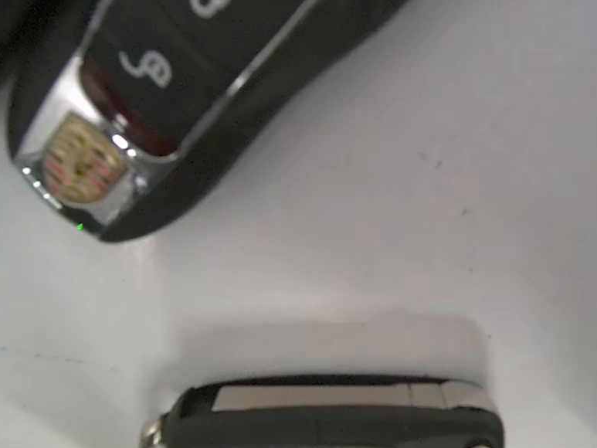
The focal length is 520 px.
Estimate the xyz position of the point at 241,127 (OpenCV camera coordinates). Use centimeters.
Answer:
(-0.7, -1.1, 7.1)

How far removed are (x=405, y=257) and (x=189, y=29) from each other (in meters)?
0.049

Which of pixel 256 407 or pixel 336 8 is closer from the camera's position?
pixel 336 8

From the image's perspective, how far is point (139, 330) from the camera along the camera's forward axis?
3.90 inches

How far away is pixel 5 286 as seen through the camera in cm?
9.6

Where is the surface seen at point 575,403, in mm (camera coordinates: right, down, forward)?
(58, 35, 100)

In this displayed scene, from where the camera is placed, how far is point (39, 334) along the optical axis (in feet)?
0.326

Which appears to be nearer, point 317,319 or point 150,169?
point 150,169

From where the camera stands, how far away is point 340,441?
0.289 feet

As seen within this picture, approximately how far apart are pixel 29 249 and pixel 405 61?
6.9 centimetres

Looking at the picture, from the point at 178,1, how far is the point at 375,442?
2.76 inches

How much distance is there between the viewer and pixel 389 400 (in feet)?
0.302

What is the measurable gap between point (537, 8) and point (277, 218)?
0.050 meters

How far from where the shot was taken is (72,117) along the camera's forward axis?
0.074m

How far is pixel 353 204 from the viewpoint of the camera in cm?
8.9

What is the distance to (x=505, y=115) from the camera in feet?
0.272

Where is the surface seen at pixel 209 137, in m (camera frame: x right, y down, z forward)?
(-0.011, -0.010, 0.071)

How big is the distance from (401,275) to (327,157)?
24mm

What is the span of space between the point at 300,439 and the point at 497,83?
0.211 feet

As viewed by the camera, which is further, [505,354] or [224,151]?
[505,354]

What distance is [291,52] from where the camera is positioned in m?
0.066
